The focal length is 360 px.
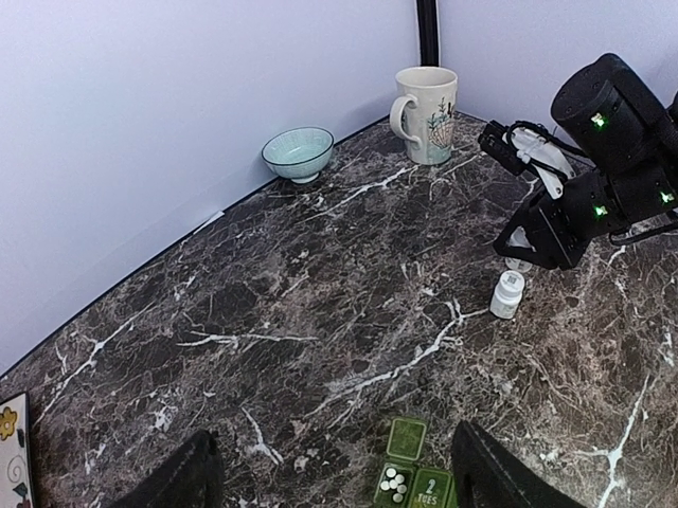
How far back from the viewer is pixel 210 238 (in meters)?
0.519

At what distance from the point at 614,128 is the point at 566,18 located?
0.462 m

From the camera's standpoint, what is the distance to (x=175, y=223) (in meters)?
0.536

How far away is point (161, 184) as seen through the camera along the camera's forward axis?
49.1cm

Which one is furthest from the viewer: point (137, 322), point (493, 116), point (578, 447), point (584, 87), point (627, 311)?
point (493, 116)

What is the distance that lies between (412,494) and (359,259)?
27.6 cm

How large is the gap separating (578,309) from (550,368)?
3.36 inches

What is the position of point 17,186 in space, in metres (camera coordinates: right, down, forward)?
(-0.406, -0.089, 0.345)

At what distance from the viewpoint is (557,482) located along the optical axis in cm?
22.7

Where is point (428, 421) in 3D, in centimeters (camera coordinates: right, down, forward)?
(8.8, 14.9, 29.5)

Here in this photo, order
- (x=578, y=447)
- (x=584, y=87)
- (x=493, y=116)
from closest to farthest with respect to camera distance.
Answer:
(x=584, y=87), (x=578, y=447), (x=493, y=116)

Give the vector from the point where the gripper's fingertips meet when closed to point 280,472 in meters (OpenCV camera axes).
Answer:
(-0.047, 0.140, 0.191)

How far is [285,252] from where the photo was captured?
47.1cm

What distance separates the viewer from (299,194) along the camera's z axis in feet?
1.811

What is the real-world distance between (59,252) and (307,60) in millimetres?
489

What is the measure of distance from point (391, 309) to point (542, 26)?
0.565 m

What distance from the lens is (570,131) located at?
0.650ft

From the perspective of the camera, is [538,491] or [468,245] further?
[468,245]

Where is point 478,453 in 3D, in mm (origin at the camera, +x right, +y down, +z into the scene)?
(38, 50, 78)

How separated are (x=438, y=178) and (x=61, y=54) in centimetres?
55.0

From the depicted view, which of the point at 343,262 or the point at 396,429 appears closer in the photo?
the point at 396,429

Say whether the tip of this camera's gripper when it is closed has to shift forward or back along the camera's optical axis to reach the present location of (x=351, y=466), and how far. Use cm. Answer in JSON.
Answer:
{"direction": "forward", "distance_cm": 18.7}

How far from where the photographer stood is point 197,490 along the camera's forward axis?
7.7 cm

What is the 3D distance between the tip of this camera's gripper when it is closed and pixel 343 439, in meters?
0.234

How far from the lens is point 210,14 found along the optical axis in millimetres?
406

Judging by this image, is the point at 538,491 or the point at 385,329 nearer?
the point at 538,491

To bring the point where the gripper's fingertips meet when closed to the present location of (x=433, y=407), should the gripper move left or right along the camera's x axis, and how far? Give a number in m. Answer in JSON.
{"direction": "right", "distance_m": 0.092}
